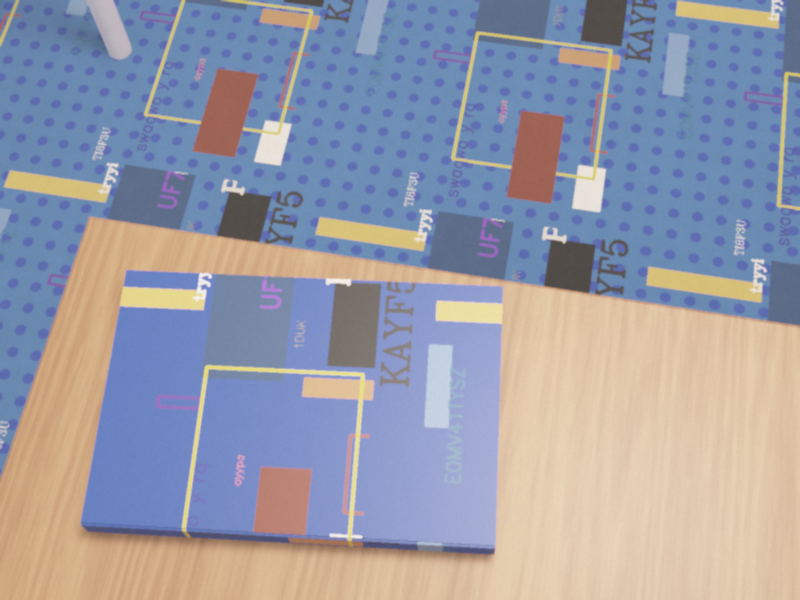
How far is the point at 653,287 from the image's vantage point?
1.23m

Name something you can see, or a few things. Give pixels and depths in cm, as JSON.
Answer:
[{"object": "book", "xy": [301, 412], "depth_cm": 48.6}]

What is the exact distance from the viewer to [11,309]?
4.088ft

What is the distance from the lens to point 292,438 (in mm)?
481

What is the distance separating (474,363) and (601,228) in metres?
0.80

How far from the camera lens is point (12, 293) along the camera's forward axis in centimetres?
125.4

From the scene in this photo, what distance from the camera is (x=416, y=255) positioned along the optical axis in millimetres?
1258

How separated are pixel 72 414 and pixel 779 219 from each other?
0.96 metres

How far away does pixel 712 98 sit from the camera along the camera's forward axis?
1332 millimetres

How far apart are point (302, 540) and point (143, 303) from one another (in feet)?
0.42

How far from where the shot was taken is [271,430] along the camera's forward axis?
483 mm

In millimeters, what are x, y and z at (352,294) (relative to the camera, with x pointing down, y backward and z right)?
(-2, -509, -21)

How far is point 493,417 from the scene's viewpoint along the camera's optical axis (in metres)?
0.48

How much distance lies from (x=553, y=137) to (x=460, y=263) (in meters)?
0.20

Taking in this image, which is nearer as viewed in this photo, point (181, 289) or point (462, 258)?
point (181, 289)

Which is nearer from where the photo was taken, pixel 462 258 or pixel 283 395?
pixel 283 395

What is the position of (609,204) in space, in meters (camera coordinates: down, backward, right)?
(-0.107, -1.278, 0.234)
